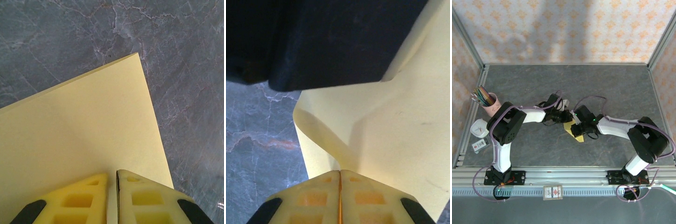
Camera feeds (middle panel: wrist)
Could you work out the full three-part move from my fingertips to the sheet @ (413,130) (cm)? Tell me briefly.
Go 3.7 cm right, 2.2 cm up and 1.1 cm forward.
